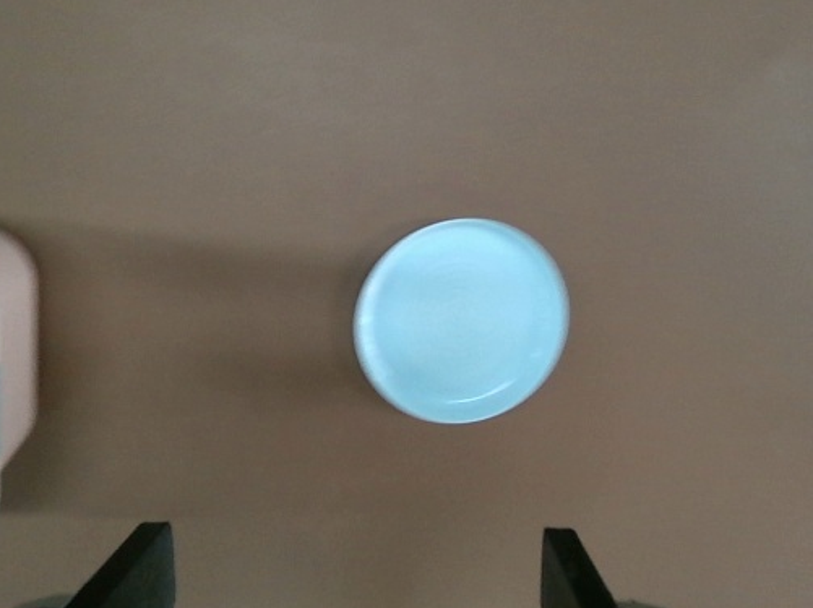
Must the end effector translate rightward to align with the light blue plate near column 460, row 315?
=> yes
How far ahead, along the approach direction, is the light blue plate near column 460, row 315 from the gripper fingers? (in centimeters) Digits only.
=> 40.3
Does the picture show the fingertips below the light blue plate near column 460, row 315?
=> yes
